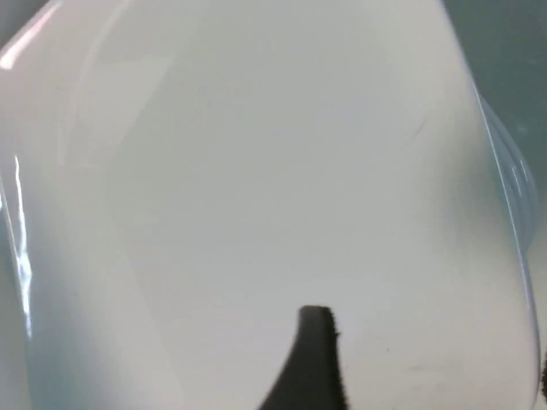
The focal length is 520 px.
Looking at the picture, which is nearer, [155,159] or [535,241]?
[535,241]

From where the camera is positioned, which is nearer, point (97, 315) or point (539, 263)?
point (539, 263)

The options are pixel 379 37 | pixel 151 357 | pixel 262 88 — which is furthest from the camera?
pixel 151 357

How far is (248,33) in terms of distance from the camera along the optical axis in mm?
209

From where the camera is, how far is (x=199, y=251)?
0.759ft

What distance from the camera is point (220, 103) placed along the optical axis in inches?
8.68

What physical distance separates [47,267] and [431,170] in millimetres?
211

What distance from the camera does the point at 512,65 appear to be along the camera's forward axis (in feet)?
0.71

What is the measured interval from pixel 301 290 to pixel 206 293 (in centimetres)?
4.9

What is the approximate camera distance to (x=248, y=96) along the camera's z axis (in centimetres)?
21.1

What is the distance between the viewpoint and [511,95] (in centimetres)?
21.7

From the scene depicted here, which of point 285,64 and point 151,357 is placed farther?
point 151,357

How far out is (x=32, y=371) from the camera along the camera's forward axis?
0.876 ft

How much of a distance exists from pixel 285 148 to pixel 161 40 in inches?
3.48

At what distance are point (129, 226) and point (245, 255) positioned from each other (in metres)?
0.07

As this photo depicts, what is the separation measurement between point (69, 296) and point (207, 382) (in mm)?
101

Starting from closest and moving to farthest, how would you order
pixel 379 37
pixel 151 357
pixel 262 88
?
1. pixel 379 37
2. pixel 262 88
3. pixel 151 357

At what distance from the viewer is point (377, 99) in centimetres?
18.1

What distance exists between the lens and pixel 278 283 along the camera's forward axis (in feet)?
0.67

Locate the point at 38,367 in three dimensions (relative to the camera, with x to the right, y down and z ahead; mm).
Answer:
(-123, 85, 267)

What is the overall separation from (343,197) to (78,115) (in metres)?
0.16

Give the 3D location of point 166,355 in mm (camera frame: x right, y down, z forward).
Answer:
(-49, 69, 235)

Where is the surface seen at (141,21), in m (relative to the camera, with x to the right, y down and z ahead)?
(-0.063, -0.087, 0.246)
